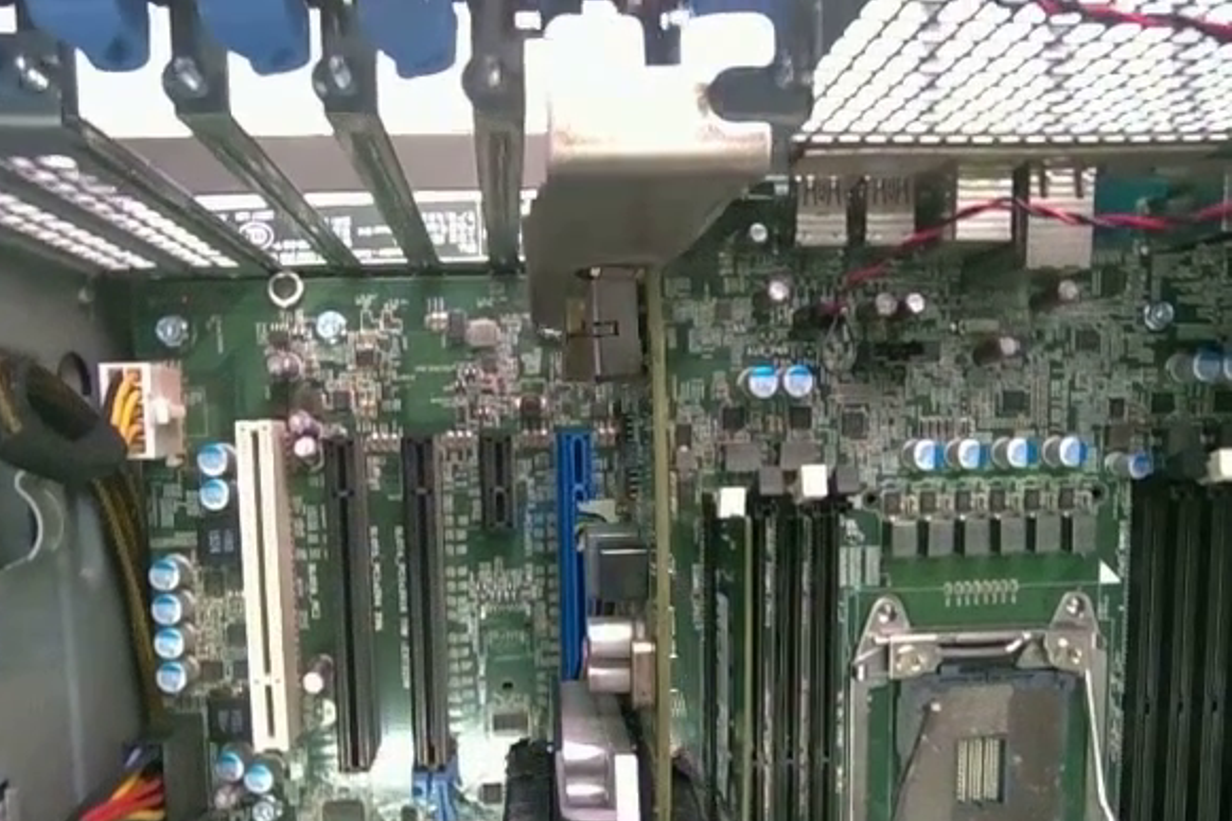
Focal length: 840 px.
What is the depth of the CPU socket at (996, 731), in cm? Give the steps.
Actual size ≈ 7.2 cm
Endpoints: (848, 730), (1089, 733)
Size in pixels = sqrt((1089 - 848)^2 + (733 - 730)^2) = 241 px
Depth = focal length * actual size / size in pixels = 840 * 7.2 / 241 = 25.1 cm
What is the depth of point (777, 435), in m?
0.229
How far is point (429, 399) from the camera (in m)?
0.224
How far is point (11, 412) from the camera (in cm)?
15.9
